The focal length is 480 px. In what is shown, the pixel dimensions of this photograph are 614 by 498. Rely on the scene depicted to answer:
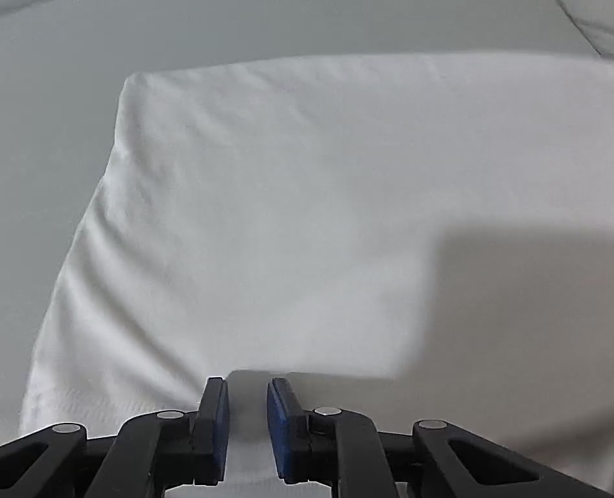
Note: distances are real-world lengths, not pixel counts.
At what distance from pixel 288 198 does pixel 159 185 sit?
0.066m

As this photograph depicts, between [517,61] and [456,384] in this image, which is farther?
[517,61]

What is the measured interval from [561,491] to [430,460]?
26mm

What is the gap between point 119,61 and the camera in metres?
0.339

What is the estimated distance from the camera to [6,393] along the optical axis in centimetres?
16.9

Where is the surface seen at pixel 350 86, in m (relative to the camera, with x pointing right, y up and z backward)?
(0.029, 0.103, -0.294)

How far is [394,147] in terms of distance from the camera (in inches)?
9.80

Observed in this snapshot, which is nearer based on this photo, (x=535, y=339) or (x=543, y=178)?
(x=535, y=339)

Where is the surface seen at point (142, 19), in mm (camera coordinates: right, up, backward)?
(-141, 211, -383)

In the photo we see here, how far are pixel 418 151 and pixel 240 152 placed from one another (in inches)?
3.65

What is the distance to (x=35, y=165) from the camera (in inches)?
10.61

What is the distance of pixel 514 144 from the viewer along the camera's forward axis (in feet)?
0.816

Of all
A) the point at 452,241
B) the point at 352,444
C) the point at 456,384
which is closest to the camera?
the point at 352,444

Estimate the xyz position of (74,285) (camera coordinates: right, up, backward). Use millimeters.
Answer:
(-99, -15, -190)

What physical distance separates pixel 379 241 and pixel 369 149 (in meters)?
0.066

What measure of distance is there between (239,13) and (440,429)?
0.369 metres

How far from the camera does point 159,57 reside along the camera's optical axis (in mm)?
335

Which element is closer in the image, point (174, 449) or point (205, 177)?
point (174, 449)

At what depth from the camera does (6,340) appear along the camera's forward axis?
18.6 centimetres

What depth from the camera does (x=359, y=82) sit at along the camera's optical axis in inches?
11.70

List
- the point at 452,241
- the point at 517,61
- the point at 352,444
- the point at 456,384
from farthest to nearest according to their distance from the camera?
the point at 517,61, the point at 452,241, the point at 456,384, the point at 352,444

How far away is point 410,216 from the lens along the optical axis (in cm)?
21.3

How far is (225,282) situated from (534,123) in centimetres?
20.6
